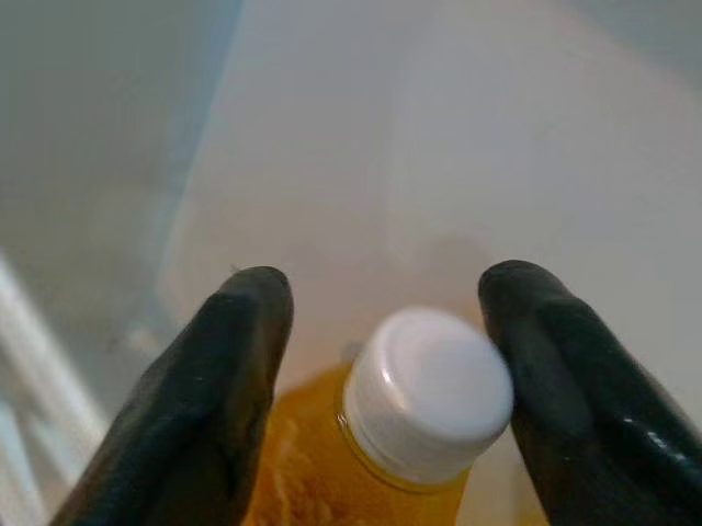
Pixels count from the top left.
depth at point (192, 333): 6.9 cm
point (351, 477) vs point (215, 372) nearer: point (215, 372)
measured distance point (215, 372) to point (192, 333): 1.0 cm
